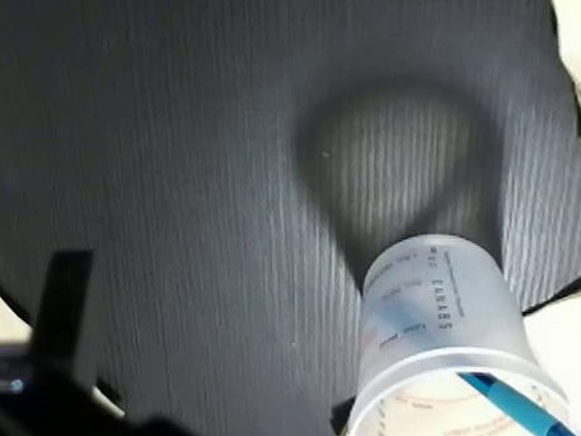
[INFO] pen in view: yes
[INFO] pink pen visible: no
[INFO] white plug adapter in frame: no
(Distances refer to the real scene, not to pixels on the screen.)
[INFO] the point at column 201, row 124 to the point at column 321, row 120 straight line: 5.6 cm
